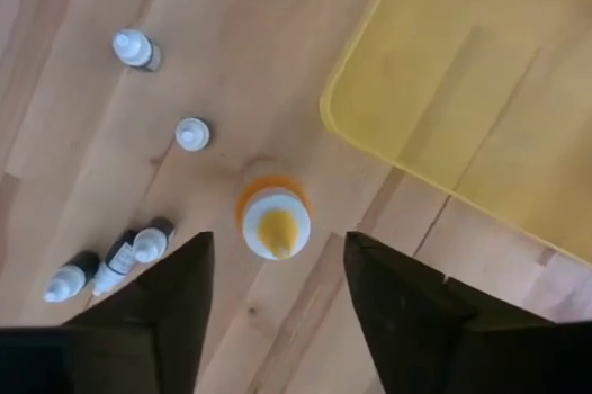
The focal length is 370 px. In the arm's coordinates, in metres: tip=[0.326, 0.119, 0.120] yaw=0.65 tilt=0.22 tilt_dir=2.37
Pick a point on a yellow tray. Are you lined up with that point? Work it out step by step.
Yellow tray: pixel (468, 95)
Going straight down, the gripper lands at: (281, 226)
Error right in the picture ≈ 0.122 m
Error up in the picture ≈ 0.061 m
Picture right, in the arm's axes = (cos(yaw), sin(yaw)) = (cos(0.65), sin(0.65)) = (0.796, 0.605)
Picture up, in the arm's axes = (-sin(yaw), cos(yaw)) = (-0.605, 0.796)
Move = error right · picture right + error up · picture up = 0.122 · (0.796, 0.605) + 0.061 · (-0.605, 0.796) = (0.060, 0.122) m
Goal = tip + move = (0.326, 0.119) + (0.060, 0.122) = (0.386, 0.241) m
Distance to move = √(0.060² + 0.122²) = 0.136 m
Lined up (within 0.02 m)? 0.136 ≥ 0.02, so no
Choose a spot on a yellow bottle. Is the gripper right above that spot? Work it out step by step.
Yellow bottle: pixel (272, 206)
Going straight down, the gripper lands at: (281, 226)
Error right in the picture ≈ -0.004 m
Error up in the picture ≈ 0.007 m
Picture right, in the arm's axes = (cos(yaw), sin(yaw)) = (cos(0.65), sin(0.65)) = (0.796, 0.605)
Picture up, in the arm's axes = (-sin(yaw), cos(yaw)) = (-0.605, 0.796)
Move = error right · picture right + error up · picture up = -0.004 · (0.796, 0.605) + 0.007 · (-0.605, 0.796) = (-0.007, 0.003) m
Goal = tip + move = (0.326, 0.119) + (-0.007, 0.003) = (0.319, 0.122) m
Distance to move = √((-0.007)² + 0.003²) = 0.008 m
Lined up (within 0.02 m)? 0.008 < 0.02, so yes
